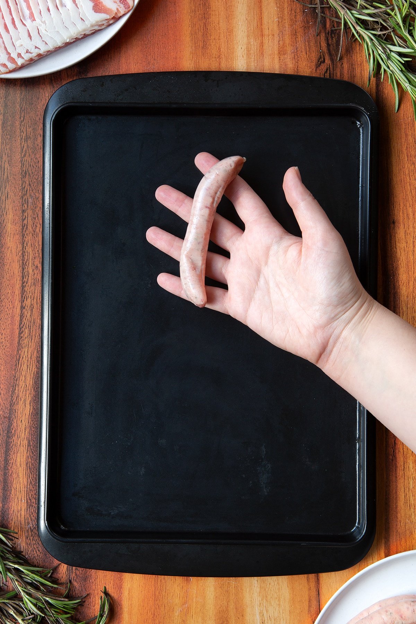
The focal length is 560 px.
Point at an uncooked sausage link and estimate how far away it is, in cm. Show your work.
Location: (204, 226)
Edges: (186, 296), (224, 158)
Size in pixels = √((224 − 186)² + (296 − 158)²) = 143 px
Real size ≈ 10.9 cm
Distance from the camera = focal length × real size / size in pixels = 560 × 10.9 / 143 = 42.7 cm
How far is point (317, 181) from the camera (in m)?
0.471
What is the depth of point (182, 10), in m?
0.478
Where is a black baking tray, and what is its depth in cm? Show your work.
Location: (176, 367)
Edges: (188, 71), (199, 573)
Size in pixels = √((199 − 188)² + (573 − 71)²) = 502 px
Real size ≈ 42.3 cm
Distance from the camera = focal length × real size / size in pixels = 560 × 42.3 / 502 = 47.2 cm
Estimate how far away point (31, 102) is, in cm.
48.2
